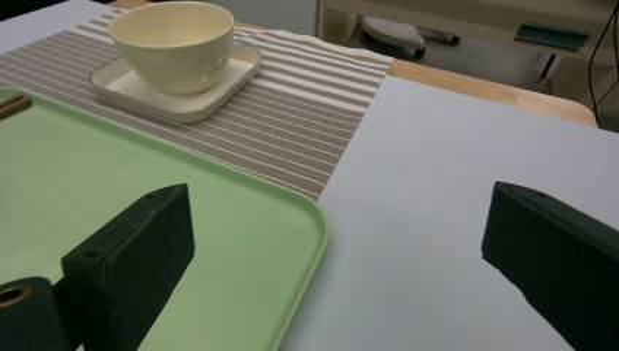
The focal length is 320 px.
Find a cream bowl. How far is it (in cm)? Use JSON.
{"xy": [183, 54], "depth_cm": 28.7}
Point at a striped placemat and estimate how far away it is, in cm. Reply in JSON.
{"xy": [278, 133], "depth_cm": 30.8}
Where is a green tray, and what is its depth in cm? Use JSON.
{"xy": [82, 164], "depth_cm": 26.5}
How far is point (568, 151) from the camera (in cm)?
31.1
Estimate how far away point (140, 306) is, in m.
0.065
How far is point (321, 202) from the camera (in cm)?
25.2
